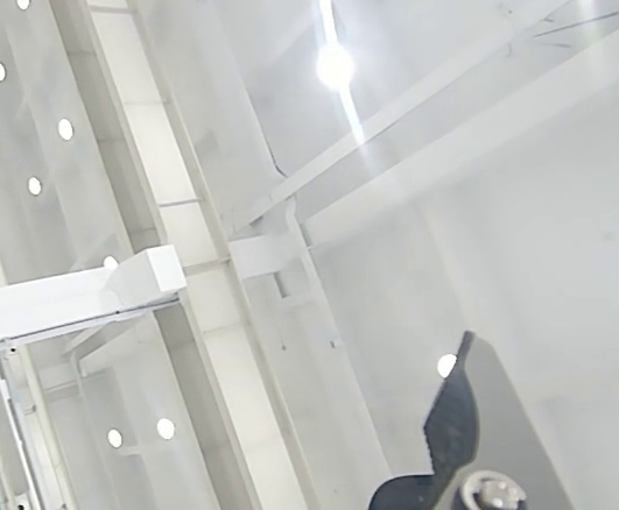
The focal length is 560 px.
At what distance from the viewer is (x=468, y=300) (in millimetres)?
5132

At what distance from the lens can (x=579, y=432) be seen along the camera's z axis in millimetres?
4792

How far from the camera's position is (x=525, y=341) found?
16.122ft

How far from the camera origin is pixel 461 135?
16.367 feet

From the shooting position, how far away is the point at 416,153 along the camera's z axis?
522.3cm

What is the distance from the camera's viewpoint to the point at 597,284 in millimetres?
4576
